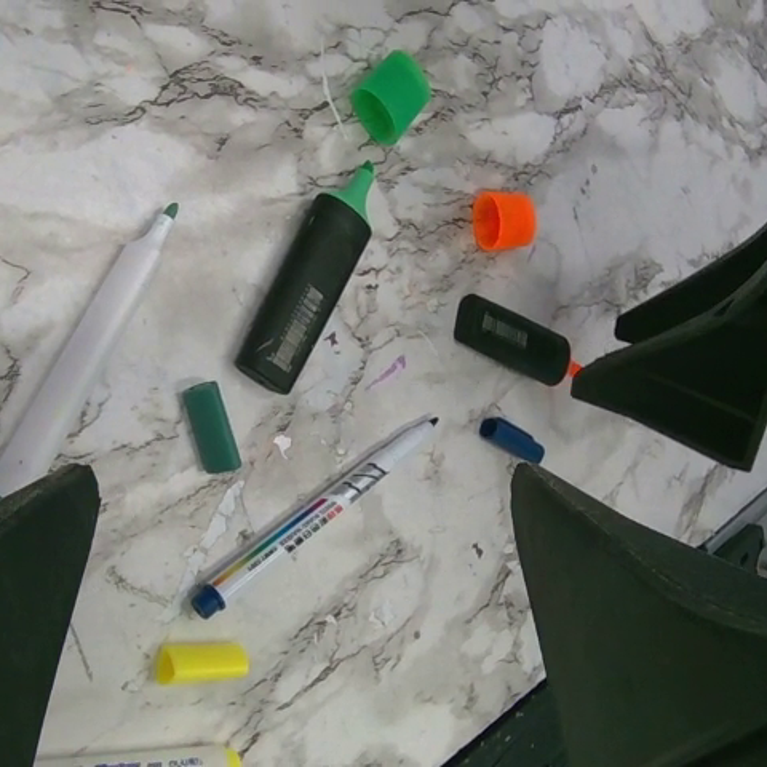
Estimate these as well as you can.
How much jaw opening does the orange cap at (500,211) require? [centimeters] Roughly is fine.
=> Roughly 3 centimeters.
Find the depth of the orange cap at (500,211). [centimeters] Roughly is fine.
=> Close to 32 centimeters.
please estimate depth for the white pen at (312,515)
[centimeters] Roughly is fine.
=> Looks like 26 centimeters.
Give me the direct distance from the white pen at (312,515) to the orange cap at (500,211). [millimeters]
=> Roughly 167 millimeters.
